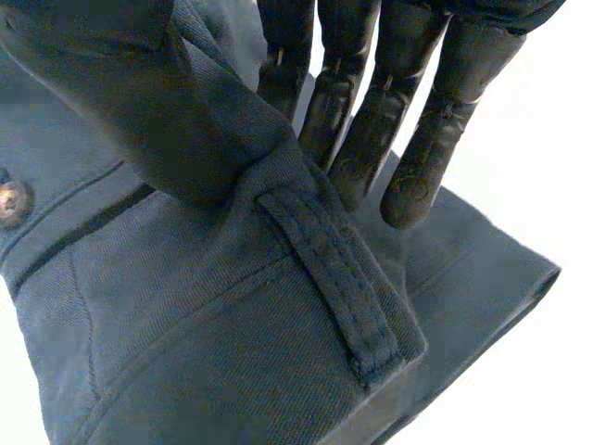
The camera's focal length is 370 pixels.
> How far into the scene is the spot at (543, 130), counting from the camera?
53.2 cm.
> Looking at this photo, what's the depth of the spot at (582, 110)?
49.7 cm.
> What distance is the spot at (574, 170) from the camera at?
51.9 cm.
> Would the spot at (584, 129) be more than 100 cm from the camera in this shot? True or false?
False.
> Is the spot at (504, 140) nearer the camera than the spot at (515, 176), or is it the reverse?
The spot at (515, 176).
> Camera-to-spot at (508, 82) range?
54.1 cm.
> Now find how far the spot at (574, 170) is from the spot at (515, 176).
17.7 cm.
